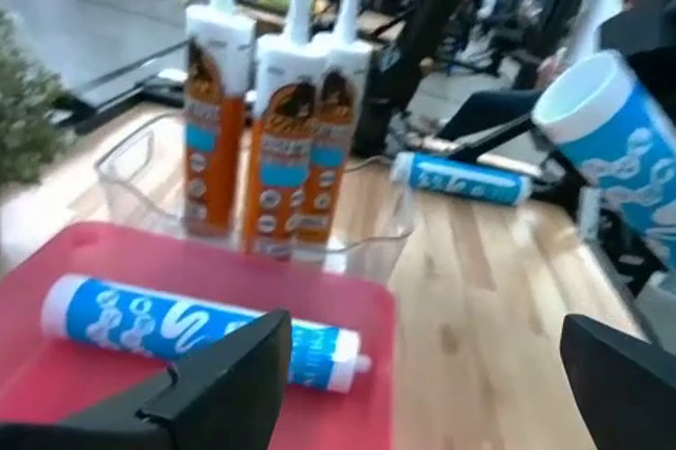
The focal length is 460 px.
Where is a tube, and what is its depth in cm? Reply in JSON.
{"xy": [220, 30], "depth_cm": 34.3}
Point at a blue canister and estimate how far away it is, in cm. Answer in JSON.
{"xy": [600, 117], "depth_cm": 23.1}
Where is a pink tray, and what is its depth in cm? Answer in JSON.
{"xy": [17, 375], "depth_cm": 30.6}
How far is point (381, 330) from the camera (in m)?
0.374
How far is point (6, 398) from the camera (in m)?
0.293
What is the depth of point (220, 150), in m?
0.394
